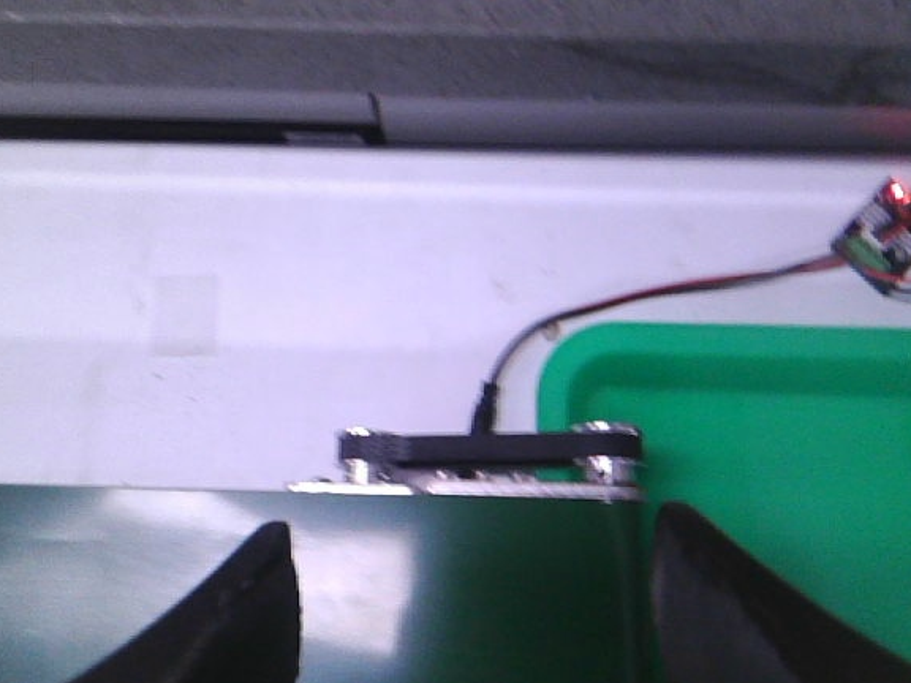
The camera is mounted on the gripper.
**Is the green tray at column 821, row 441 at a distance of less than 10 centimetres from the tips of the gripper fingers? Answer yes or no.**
No

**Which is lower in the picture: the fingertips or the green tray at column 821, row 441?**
The fingertips

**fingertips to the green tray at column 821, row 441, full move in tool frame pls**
Right: 15.1 centimetres, down: 8.4 centimetres, forward: 21.3 centimetres

